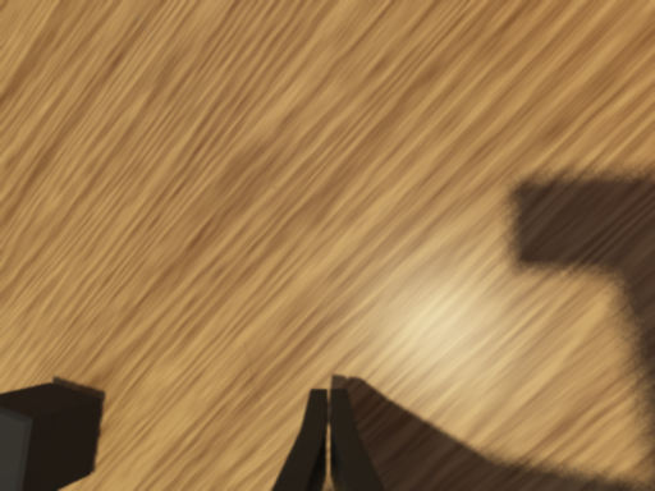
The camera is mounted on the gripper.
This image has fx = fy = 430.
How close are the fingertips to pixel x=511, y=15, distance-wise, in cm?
Roughly 14.0 cm.
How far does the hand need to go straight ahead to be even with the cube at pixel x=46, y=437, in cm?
Roughly 1.7 cm.
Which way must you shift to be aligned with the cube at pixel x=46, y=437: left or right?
Left.
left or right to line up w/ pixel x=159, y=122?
Left.
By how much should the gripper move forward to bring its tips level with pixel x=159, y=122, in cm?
Roughly 8.0 cm.
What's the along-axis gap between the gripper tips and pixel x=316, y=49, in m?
Roughly 0.064 m.
